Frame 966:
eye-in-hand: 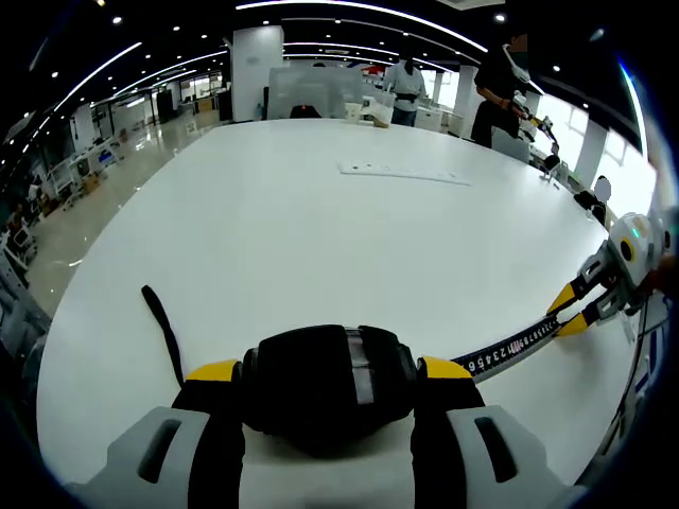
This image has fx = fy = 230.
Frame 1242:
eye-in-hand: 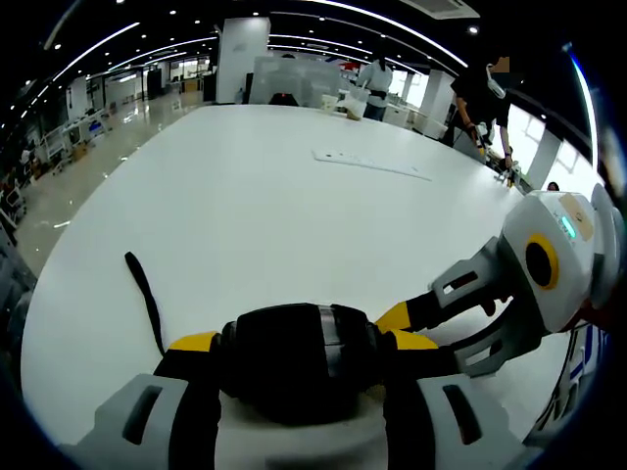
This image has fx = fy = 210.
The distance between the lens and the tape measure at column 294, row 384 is six centimetres.
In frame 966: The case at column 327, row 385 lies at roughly seven centimetres from the camera.
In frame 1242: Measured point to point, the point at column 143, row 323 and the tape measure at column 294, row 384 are sixteen centimetres apart.
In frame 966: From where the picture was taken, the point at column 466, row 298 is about twenty centimetres away.
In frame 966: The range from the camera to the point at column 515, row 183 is fifty-four centimetres.
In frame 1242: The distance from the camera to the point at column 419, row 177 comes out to forty-four centimetres.
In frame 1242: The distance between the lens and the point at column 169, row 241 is twenty centimetres.
